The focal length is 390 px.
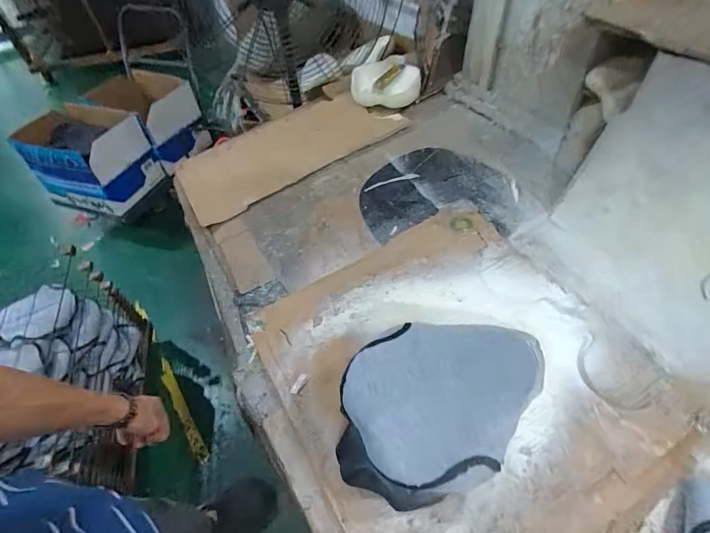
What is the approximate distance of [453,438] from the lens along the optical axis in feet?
1.488

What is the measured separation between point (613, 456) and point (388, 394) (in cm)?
36.3

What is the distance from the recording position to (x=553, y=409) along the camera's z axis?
605 mm

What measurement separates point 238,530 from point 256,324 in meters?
0.818

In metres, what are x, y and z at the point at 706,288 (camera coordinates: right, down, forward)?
(0.627, 0.039, 0.697)

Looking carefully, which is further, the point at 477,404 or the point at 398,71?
the point at 398,71

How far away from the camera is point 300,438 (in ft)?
2.089

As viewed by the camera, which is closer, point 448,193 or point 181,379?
point 448,193

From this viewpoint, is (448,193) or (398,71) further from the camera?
(398,71)

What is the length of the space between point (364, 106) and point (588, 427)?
3.054 ft

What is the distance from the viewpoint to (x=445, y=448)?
0.442m

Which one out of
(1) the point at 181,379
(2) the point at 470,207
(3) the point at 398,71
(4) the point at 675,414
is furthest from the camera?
(1) the point at 181,379

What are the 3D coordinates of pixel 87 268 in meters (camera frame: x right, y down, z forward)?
(-0.856, 0.006, 1.252)

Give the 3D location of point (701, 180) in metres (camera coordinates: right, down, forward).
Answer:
(0.606, -0.151, 0.683)

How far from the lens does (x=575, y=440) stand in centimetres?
57.8

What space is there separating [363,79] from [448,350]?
83.7cm

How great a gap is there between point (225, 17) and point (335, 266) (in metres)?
0.998

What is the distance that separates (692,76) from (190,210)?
1065mm

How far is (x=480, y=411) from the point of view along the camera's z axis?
1.604ft

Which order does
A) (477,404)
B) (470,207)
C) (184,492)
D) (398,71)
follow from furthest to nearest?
(184,492) > (398,71) > (470,207) > (477,404)

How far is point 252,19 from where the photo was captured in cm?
116.3

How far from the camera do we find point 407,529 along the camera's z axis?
1.730ft

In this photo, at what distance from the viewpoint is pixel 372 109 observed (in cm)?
110.4
